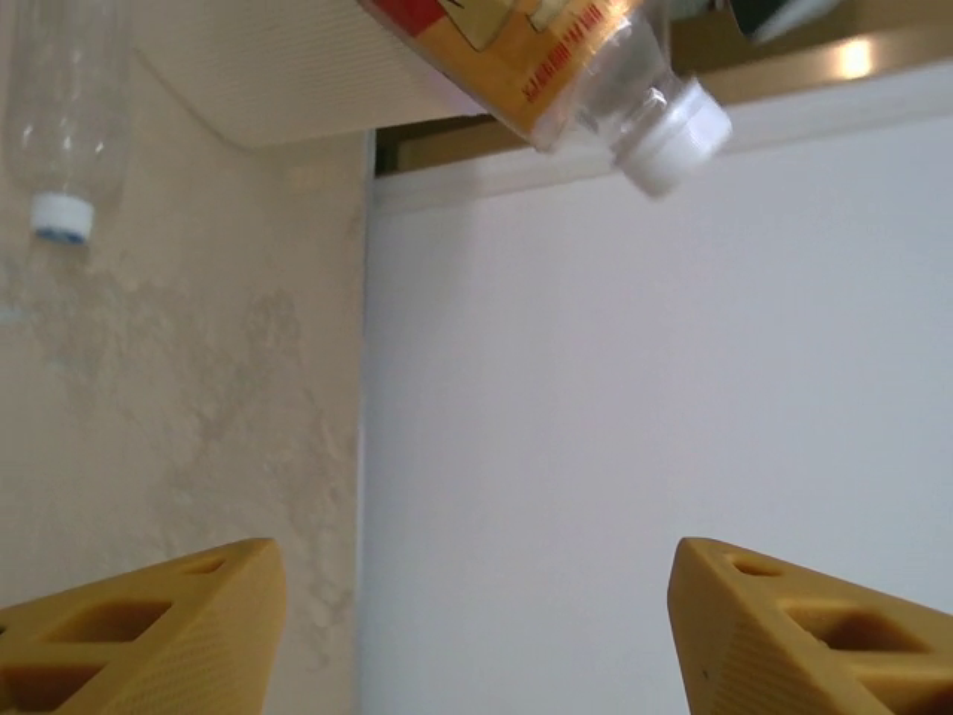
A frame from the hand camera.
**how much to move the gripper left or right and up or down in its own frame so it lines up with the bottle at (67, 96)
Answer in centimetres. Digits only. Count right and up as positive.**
[-24.5, 5.4]

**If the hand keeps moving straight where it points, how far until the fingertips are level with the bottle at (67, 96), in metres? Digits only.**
0.305

